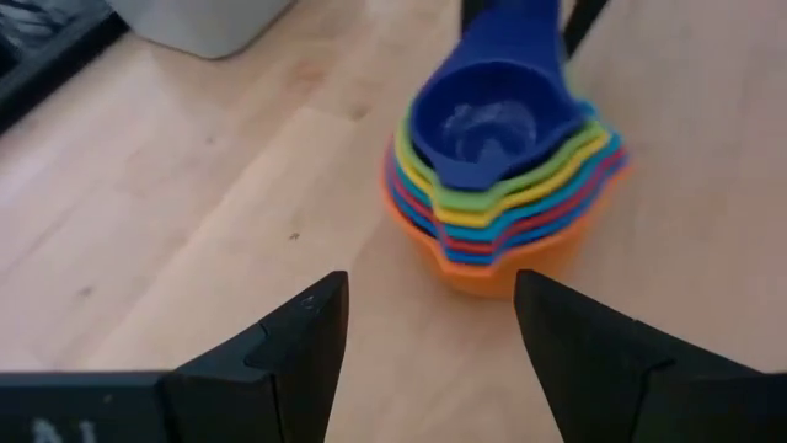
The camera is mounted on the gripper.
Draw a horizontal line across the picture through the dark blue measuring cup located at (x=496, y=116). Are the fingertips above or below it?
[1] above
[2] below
2
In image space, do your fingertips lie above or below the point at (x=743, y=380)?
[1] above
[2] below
1
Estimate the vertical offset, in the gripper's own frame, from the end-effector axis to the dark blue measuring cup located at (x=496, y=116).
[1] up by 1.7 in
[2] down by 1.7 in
1
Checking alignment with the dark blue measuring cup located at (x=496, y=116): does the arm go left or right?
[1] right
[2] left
1
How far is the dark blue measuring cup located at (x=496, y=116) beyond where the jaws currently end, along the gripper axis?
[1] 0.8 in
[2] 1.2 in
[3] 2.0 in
3
